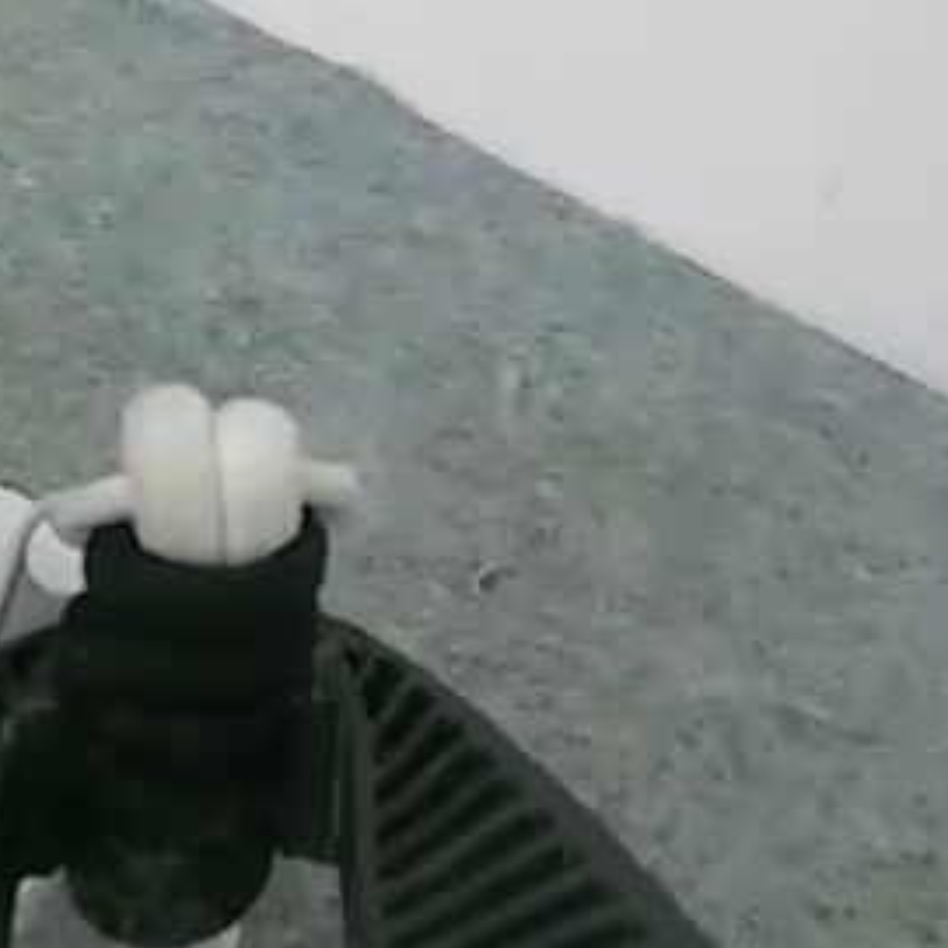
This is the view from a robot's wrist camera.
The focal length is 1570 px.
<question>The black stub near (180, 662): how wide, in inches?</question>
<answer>0.7 inches</answer>
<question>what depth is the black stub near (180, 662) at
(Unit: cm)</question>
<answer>11.4 centimetres</answer>
